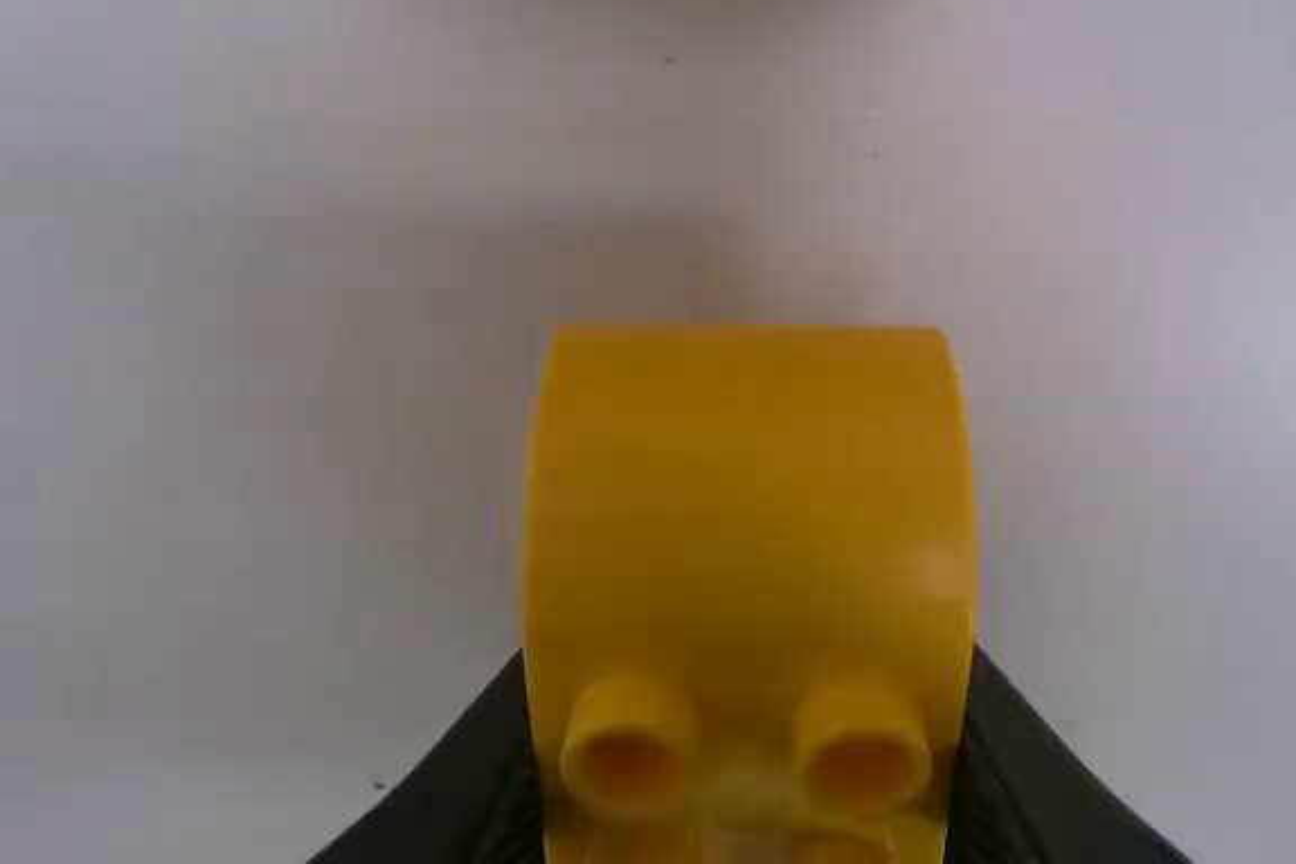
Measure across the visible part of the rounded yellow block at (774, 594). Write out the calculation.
True span: about 3.4 cm
Edges: (523, 594), (975, 594)
Span in pixels = 975 - 523 = 452 px
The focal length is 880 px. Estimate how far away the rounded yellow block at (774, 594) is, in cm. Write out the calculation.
Distance = focal length * true span / span in pixels = 880 * 3.4 / 452 = 6.6 cm
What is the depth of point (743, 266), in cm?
9.0
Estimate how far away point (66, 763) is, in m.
0.105
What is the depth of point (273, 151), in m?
0.084
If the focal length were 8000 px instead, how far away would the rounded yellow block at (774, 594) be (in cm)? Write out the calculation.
Distance = focal length * true span / span in pixels = 8000 * 3.4 / 452 = 60.2 cm
